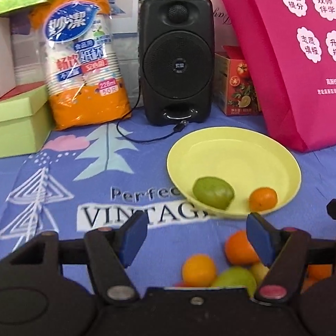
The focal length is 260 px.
A grasp on the small orange citrus at 262,199 requires a jaw opening of about 3 centimetres.
From the camera's viewpoint, the closer of the round pale-yellow plastic plate at 255,147 and the green oval fruit at 213,192 is the green oval fruit.
The vector from the round pale-yellow plastic plate at 255,147 to the small orange citrus at 262,199 has a length of 14 centimetres.
